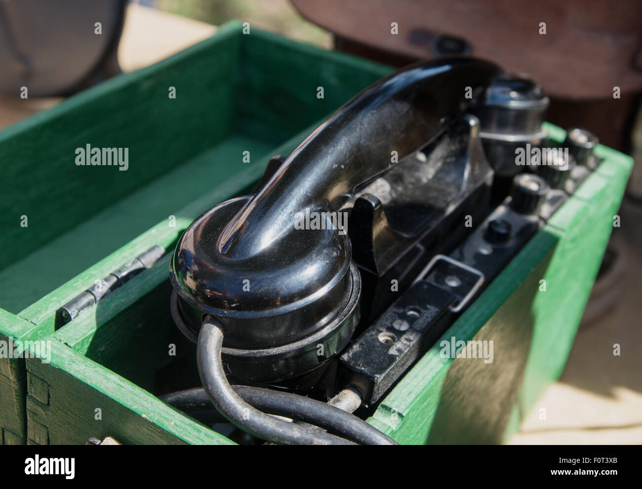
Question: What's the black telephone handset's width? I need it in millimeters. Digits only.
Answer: 76

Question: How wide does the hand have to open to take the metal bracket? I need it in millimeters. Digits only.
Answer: 27

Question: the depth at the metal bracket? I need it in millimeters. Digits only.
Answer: 536

